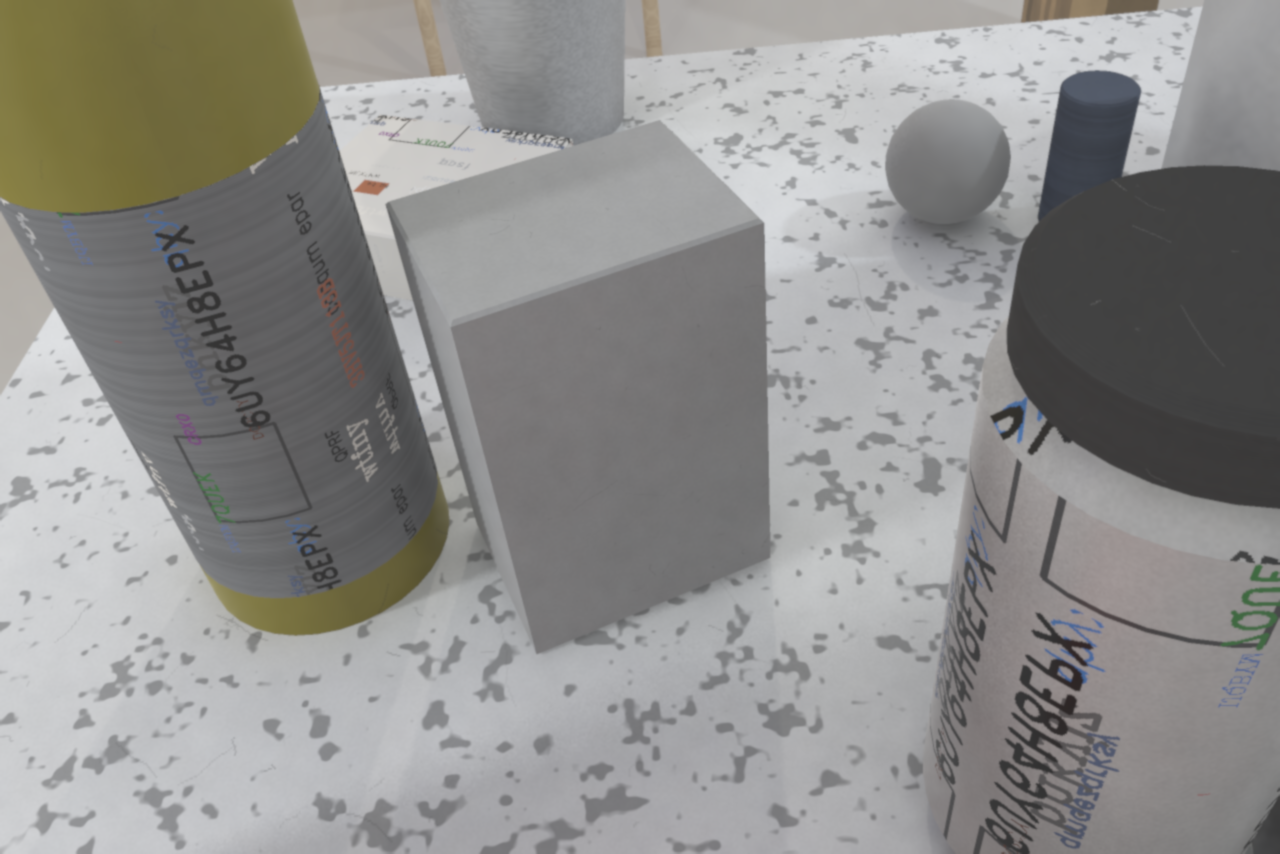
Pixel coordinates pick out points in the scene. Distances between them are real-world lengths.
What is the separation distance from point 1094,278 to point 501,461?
0.393 feet

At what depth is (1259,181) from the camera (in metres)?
0.15

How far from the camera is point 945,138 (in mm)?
350

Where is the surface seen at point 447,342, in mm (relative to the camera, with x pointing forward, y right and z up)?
(210, -36, 16)

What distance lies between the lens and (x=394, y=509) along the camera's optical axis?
0.27 metres

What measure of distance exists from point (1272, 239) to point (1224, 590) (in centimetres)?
4.6

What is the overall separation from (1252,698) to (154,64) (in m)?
0.19

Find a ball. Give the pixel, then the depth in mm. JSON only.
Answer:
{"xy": [947, 161], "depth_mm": 350}

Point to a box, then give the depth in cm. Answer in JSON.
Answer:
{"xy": [599, 371], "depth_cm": 21.8}

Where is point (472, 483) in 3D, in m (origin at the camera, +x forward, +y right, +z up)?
(0.266, -0.040, -0.013)

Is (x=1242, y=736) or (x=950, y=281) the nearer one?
(x=1242, y=736)

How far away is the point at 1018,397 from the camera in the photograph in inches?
5.93

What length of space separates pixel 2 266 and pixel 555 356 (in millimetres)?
1752

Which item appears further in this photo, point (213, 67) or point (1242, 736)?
point (213, 67)

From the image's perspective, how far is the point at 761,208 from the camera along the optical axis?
395 millimetres

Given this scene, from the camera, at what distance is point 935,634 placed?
25.9 centimetres

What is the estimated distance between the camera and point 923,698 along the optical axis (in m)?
0.25

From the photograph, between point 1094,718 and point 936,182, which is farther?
point 936,182

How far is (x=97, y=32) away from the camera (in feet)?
0.58
